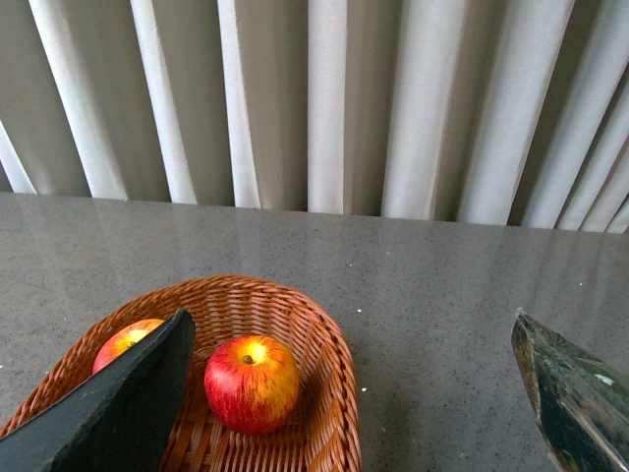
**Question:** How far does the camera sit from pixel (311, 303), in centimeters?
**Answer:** 37 centimeters

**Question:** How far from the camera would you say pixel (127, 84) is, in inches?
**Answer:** 25 inches

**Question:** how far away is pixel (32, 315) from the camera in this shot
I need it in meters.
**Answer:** 0.47 meters

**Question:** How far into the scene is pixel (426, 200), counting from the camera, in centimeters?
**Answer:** 66 centimeters

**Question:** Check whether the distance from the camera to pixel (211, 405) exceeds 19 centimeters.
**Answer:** yep

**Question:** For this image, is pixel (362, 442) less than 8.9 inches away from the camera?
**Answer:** nope

